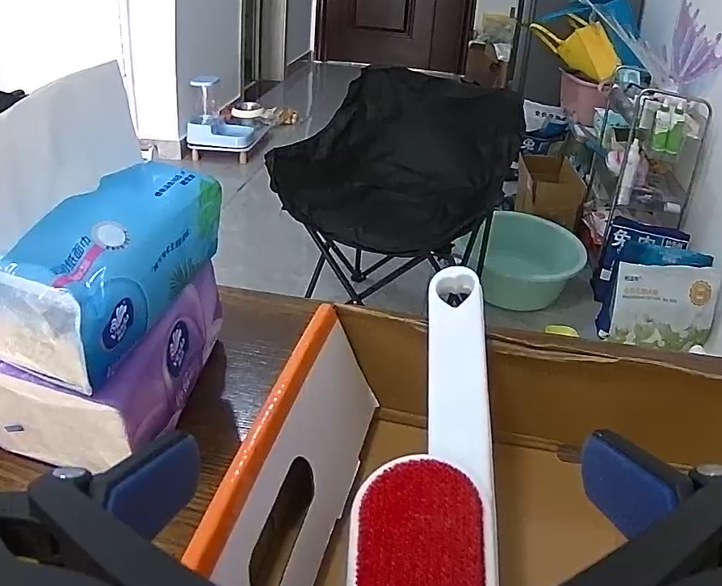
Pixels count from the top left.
Along the camera's viewing axis, the surface at (643,487) is 0.10 m out.
Along the camera's viewing axis, the surface at (426,62) is 4.22 m out.
Along the camera's viewing axis, the surface at (545,318) is 1.70 m out.
A string stretched from the surface at (370,395) to the surface at (604,244) would measure 1.61 m.
The segment joining the surface at (545,318) and the surface at (691,110) has a length of 0.76 m.
